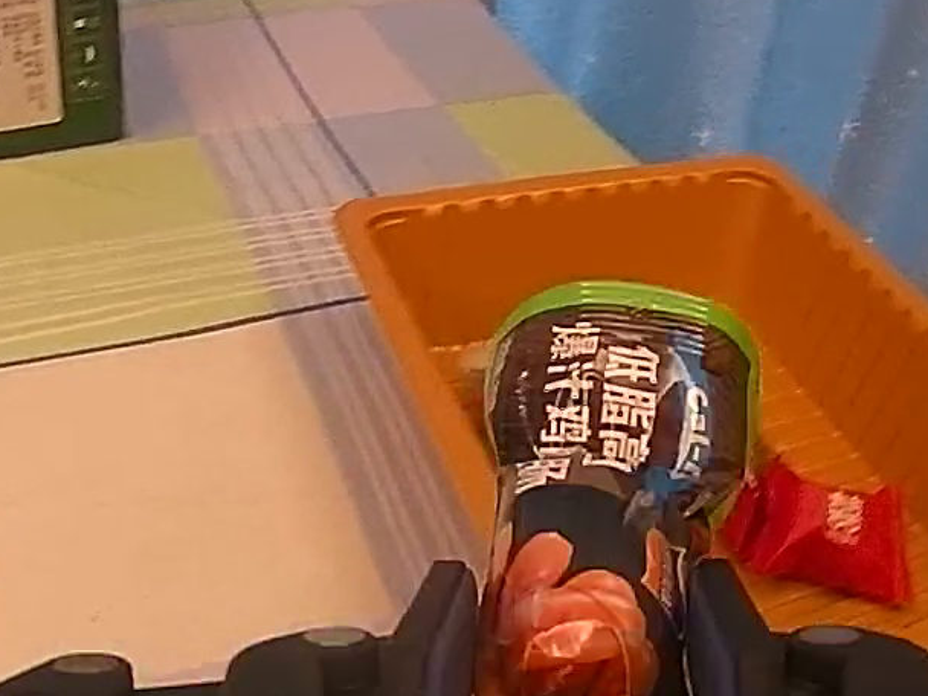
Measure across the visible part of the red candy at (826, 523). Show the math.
Actual size ≈ 3.5 cm
Edges: (812, 581), (835, 488)
Apparent size = √((835 − 812)² + (581 − 488)²) = 96 px
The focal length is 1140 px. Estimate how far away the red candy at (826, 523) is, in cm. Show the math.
Depth = focal length × actual size ÷ apparent size = 1140 × 3.5 ÷ 96 = 41.6 cm
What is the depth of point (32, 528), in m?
0.371
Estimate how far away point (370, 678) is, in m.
0.103
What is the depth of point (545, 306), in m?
0.189
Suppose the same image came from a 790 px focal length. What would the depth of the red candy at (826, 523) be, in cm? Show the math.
Depth = focal length × actual size ÷ apparent size = 790 × 3.5 ÷ 96 = 28.8 cm
